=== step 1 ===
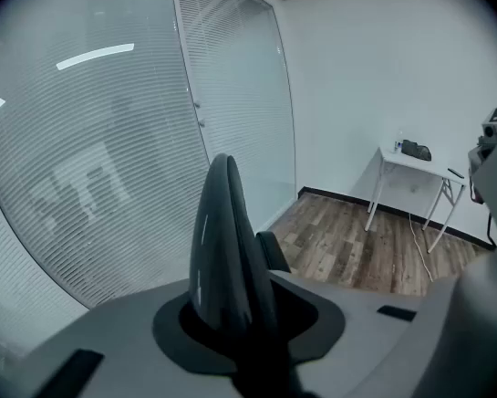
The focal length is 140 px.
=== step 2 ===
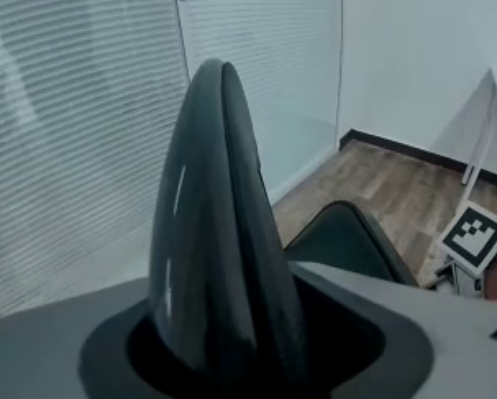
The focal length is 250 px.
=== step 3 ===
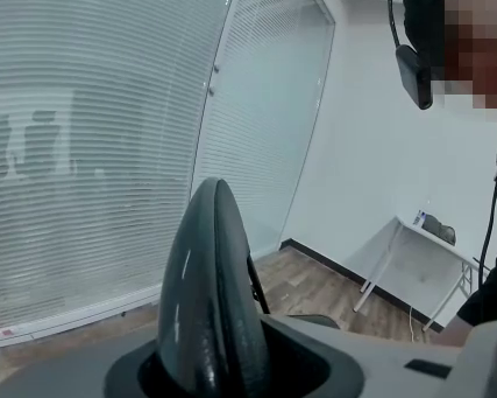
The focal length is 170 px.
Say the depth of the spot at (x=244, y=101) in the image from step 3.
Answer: Around 1.0 metres.
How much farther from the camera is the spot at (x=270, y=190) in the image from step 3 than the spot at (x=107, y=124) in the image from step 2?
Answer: 0.7 metres.
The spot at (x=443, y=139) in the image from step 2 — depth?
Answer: Around 1.5 metres.
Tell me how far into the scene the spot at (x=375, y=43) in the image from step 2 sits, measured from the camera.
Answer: Around 1.4 metres.
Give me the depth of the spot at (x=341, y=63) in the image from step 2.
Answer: Around 1.5 metres.
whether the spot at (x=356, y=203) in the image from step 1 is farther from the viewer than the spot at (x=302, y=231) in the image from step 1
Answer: Yes.
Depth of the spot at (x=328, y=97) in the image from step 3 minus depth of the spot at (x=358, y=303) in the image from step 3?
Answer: Around 0.5 metres.
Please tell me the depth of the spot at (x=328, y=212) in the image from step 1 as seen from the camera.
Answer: Around 1.6 metres.
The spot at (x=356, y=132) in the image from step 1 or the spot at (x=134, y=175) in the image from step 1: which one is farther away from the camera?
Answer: The spot at (x=356, y=132) in the image from step 1.
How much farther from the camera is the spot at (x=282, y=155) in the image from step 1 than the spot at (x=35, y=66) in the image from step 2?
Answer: 1.0 metres.
